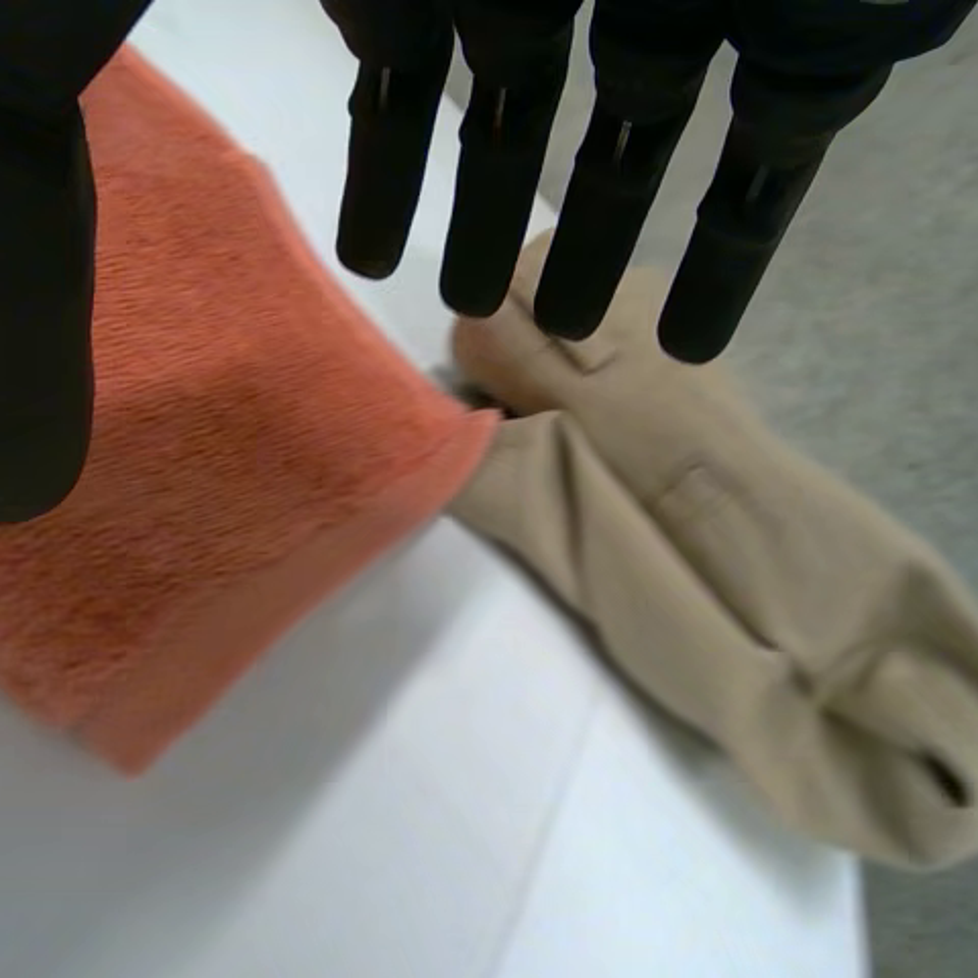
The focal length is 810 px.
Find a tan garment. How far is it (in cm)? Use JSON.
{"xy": [765, 602], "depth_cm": 23.2}
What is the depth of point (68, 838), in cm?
13.4
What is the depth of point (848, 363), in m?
0.600
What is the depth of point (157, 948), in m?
0.133
